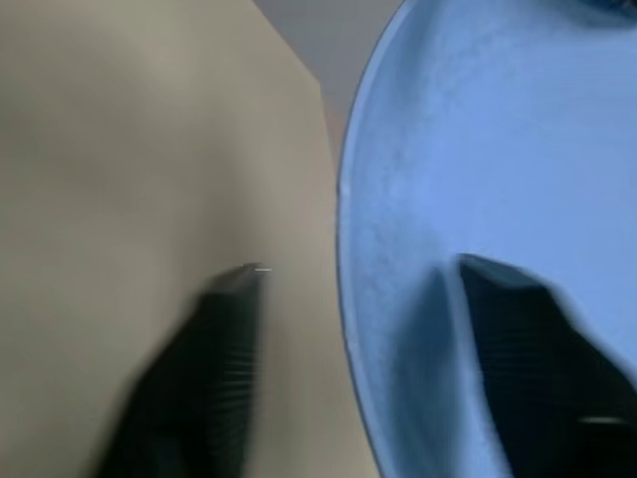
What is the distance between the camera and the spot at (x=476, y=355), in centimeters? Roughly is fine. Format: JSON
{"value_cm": 9}
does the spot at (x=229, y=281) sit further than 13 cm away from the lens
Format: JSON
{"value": false}
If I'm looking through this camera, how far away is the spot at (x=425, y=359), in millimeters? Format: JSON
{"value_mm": 97}
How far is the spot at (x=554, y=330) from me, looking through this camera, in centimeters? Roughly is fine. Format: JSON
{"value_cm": 7}
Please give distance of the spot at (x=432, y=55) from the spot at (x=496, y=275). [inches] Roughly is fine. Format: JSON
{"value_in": 2}
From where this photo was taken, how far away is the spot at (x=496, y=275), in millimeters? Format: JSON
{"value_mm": 87}
